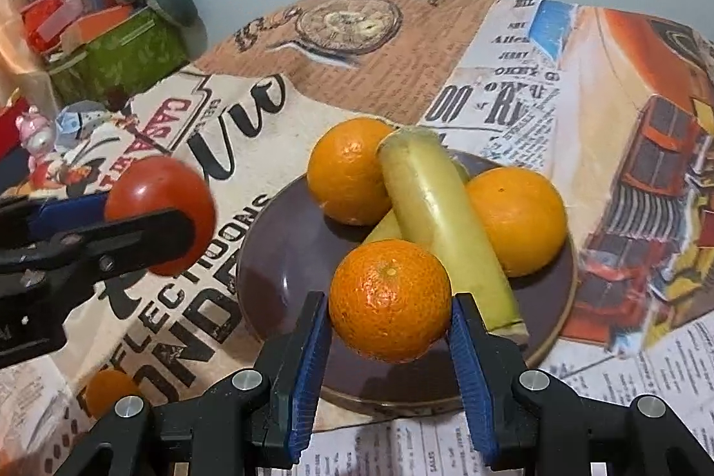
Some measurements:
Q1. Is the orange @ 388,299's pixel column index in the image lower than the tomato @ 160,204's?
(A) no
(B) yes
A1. A

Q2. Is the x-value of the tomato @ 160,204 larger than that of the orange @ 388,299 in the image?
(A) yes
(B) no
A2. B

